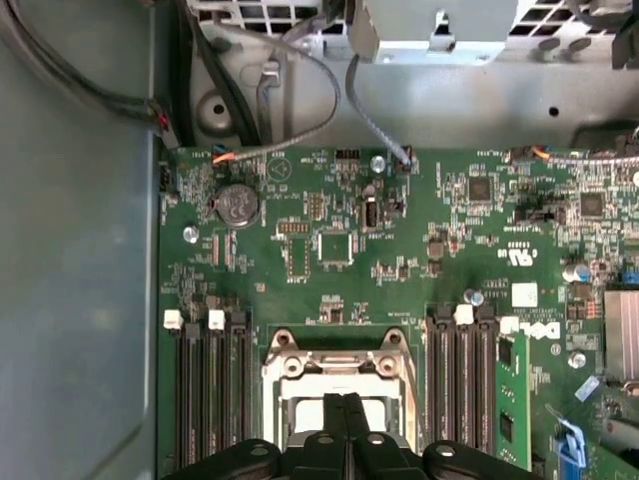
estimated 3D distance, the point at <367, 371> to the green motherboard located at <329, 251> - 6 centimetres
the green motherboard located at <329, 251> observed depth - 20 centimetres
the point at <66, 453> camera range - 13 centimetres
the point at <367, 371> observed depth - 19 centimetres
